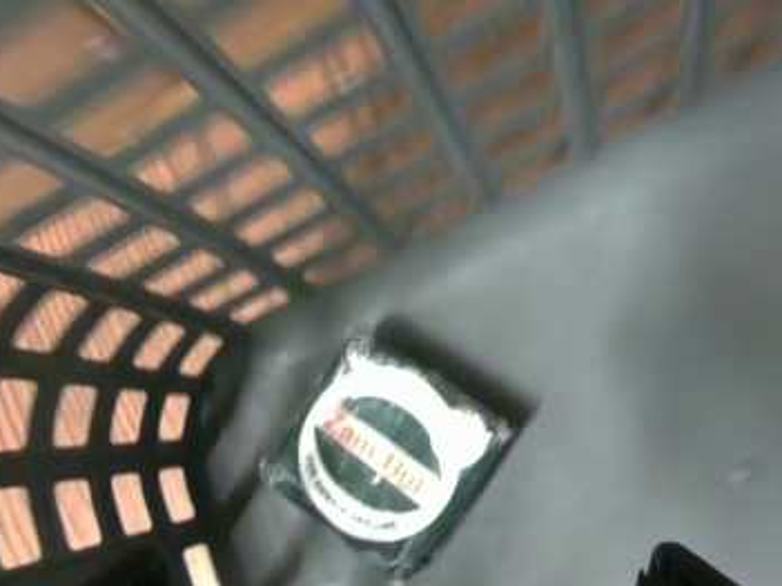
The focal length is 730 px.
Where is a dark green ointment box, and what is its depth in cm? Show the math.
Position in the image: (382, 462)
Edge pixels: (312, 399), (466, 509)
Apparent span = √((466 − 312)² + (509 − 399)²) = 189 px
Real span ≈ 6.4 cm
Distance = focal length × real span ÷ apparent span = 730 × 6.4 ÷ 189 = 24.7 cm
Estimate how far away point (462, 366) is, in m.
0.262
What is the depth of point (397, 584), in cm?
23.8
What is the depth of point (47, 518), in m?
0.206
